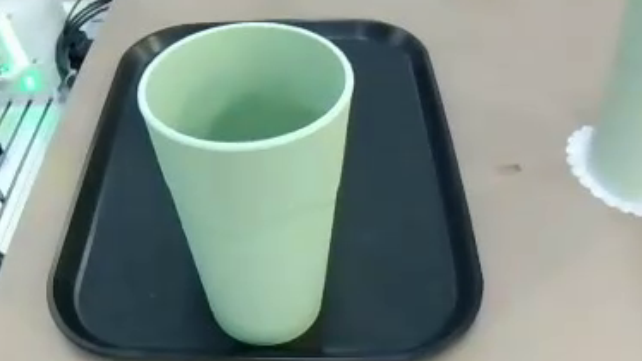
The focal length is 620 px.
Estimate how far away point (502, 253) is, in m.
0.374
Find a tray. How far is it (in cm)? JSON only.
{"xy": [402, 289], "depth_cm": 36.3}
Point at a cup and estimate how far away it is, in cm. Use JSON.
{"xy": [246, 102], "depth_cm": 29.0}
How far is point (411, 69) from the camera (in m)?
0.491
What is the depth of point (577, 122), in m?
0.442
